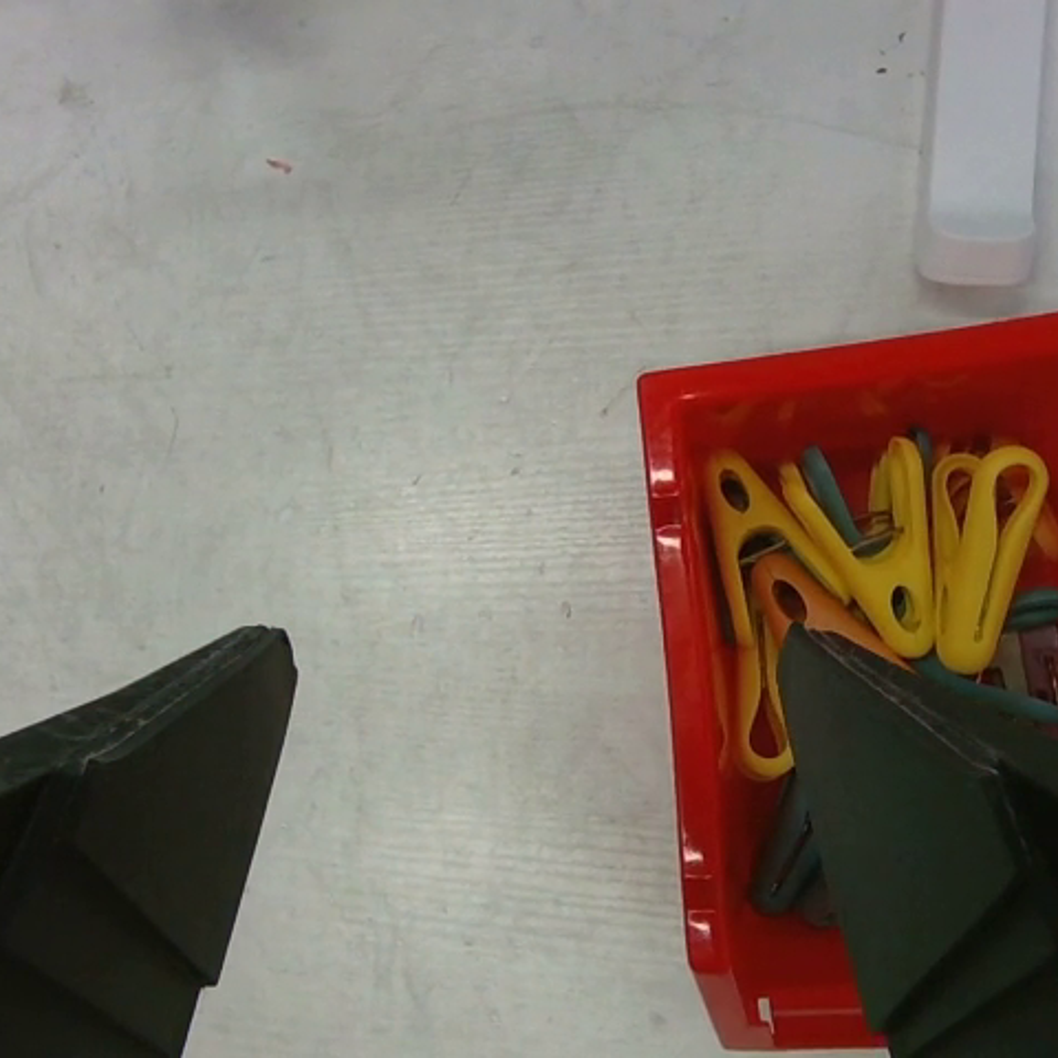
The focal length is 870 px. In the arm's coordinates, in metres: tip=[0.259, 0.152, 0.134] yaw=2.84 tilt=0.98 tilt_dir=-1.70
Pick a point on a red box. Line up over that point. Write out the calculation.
Red box: at (893, 366)
Going straight down, the gripper lands at: (629, 622)
Gap right in the picture ≈ 0.071 m
Gap up in the picture ≈ 0.060 m
Picture right, in the arm's axes = (cos(yaw), sin(yaw)) = (cos(2.84), sin(2.84)) = (-0.955, 0.297)
Picture up, in the arm's axes = (-sin(yaw), cos(yaw)) = (-0.297, -0.955)
Move = gap right * picture right + gap up * picture up = 0.071 * (-0.955, 0.297) + 0.060 * (-0.297, -0.955) = (-0.086, -0.036) m
New position = tip + move = (0.259, 0.152) + (-0.086, -0.036) = (0.173, 0.116) m
Distance to move = sqrt((-0.086)^2 + (-0.036)^2) = 0.093 m
Lined up already (within 0.02 m)? 0.093 >= 0.02, so no
